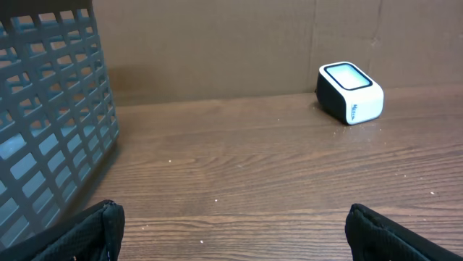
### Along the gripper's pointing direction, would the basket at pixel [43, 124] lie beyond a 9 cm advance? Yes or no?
yes

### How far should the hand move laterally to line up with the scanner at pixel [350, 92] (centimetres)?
22.1 right

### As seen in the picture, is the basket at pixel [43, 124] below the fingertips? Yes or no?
no

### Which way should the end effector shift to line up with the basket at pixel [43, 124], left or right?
left

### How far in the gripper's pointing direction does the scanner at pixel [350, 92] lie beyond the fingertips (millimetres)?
353

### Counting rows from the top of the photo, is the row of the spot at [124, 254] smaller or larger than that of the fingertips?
larger

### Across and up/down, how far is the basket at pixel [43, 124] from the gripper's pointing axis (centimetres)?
20.3 left, 3.2 down

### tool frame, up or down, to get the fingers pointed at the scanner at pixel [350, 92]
down

